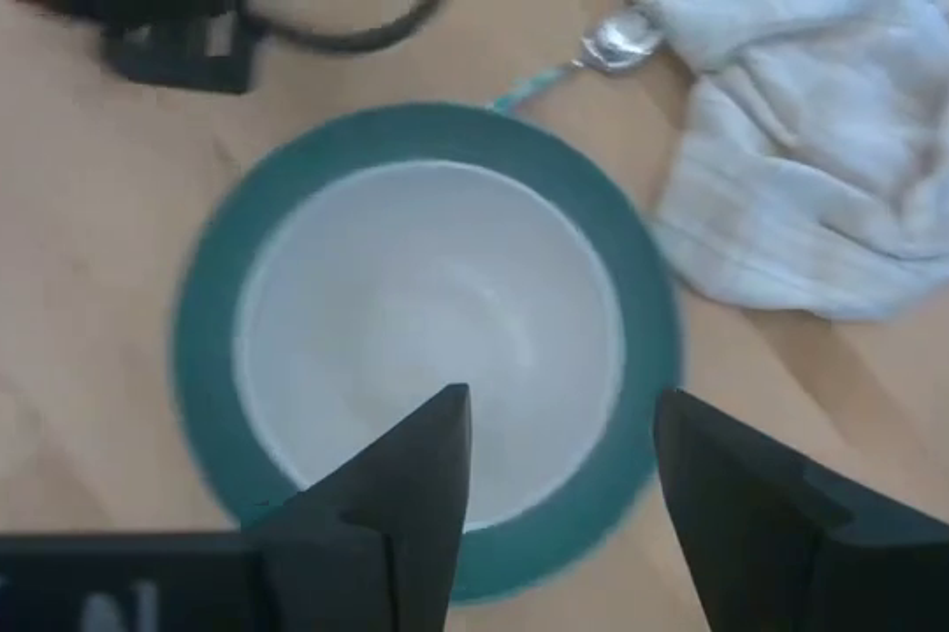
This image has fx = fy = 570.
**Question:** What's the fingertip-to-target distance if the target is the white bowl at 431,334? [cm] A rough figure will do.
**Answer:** 18 cm

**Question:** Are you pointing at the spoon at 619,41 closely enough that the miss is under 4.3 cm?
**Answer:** no

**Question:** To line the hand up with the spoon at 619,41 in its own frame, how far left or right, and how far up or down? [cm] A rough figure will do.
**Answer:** right: 5 cm and up: 9 cm

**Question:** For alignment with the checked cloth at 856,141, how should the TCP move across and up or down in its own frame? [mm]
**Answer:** right: 195 mm and up: 33 mm

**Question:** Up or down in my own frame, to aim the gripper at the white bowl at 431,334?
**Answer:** down

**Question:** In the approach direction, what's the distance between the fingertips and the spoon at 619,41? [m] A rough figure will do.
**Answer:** 0.30 m

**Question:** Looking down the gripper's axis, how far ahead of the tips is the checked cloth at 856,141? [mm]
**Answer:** 266 mm

